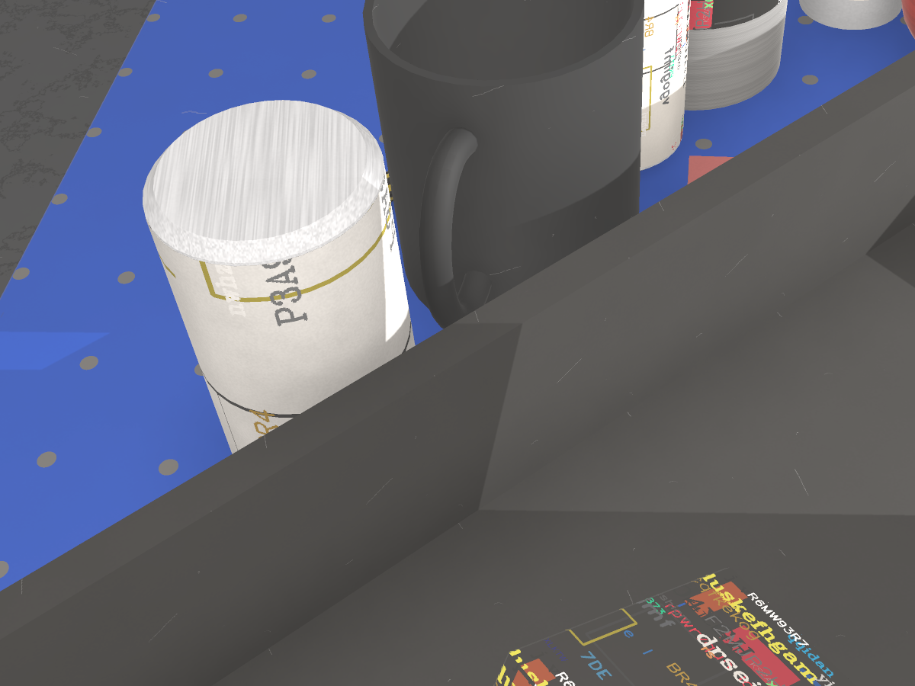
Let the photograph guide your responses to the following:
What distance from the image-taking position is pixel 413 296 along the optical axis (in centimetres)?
47.1

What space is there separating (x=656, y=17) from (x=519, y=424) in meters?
0.165

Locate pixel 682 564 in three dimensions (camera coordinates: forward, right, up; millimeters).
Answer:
(380, 68, -67)

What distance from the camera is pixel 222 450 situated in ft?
1.409

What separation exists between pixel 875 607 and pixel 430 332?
0.180m

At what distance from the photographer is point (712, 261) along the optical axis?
39.8 centimetres

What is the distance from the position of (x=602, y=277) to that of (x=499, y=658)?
115 millimetres

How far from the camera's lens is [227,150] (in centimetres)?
34.3

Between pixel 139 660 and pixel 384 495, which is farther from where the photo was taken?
pixel 384 495

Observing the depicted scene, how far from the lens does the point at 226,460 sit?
33.1 centimetres

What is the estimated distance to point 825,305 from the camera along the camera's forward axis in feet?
1.462

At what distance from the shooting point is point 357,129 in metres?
0.344

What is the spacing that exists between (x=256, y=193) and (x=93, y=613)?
0.115 meters

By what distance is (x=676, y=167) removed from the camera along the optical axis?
1.662 feet

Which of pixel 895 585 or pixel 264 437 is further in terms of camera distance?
pixel 895 585

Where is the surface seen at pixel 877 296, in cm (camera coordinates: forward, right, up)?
(44.6, 14.9, 1.6)

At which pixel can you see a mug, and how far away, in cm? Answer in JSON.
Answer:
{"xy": [505, 135], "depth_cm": 38.4}

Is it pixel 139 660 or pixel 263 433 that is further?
pixel 263 433
